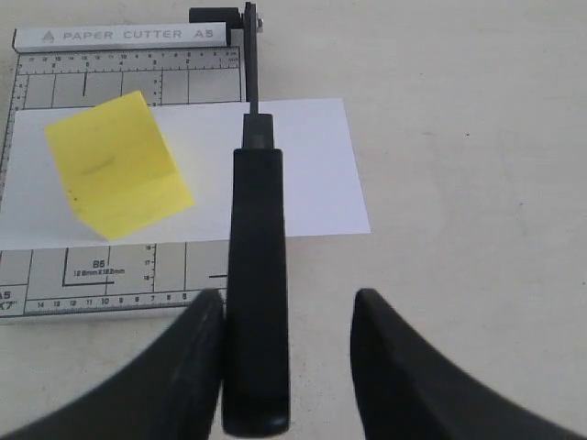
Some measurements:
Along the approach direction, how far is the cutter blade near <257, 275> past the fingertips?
11 millimeters
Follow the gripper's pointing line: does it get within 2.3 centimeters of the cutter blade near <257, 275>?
Yes
